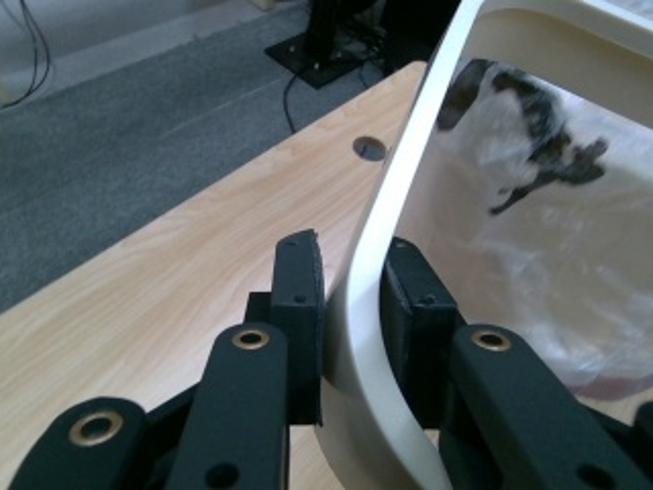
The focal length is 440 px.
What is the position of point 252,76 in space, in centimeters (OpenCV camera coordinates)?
(-29.1, -65.4, 170.6)

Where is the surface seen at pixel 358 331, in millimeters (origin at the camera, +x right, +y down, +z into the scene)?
(6, 16, 84)

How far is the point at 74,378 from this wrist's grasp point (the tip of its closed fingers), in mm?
372

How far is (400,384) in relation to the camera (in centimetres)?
8.2

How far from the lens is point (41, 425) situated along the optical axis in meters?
0.36

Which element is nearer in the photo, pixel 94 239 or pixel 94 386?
pixel 94 386

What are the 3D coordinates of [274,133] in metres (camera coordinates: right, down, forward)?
(-0.185, -0.391, 1.550)

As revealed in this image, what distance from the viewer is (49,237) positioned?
1.17 m

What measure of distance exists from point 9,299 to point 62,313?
838 mm

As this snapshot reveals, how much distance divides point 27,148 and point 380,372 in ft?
5.22

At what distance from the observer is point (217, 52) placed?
175.5cm

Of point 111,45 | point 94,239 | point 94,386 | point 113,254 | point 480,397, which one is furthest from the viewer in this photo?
point 111,45

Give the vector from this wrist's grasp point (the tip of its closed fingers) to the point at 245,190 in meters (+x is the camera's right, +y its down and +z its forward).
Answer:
(-0.103, -0.074, 0.426)

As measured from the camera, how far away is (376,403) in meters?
0.08

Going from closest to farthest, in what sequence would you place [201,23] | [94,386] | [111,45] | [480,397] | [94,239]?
[480,397], [94,386], [94,239], [111,45], [201,23]

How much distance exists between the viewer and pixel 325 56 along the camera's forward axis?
1794mm

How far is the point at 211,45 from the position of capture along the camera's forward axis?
1.77m

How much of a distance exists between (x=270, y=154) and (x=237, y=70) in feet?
4.23

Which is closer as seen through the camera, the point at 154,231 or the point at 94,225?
the point at 154,231

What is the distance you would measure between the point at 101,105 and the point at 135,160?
29.3cm

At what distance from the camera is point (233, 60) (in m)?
1.75

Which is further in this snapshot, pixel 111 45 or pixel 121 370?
pixel 111 45

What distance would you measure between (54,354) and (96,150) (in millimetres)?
1158

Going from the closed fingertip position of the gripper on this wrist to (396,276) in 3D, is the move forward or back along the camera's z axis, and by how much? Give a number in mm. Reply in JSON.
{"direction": "back", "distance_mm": 26}

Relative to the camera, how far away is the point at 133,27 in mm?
1754

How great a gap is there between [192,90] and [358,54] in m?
0.72

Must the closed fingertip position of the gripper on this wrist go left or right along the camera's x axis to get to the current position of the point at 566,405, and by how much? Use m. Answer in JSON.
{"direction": "right", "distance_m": 0.027}
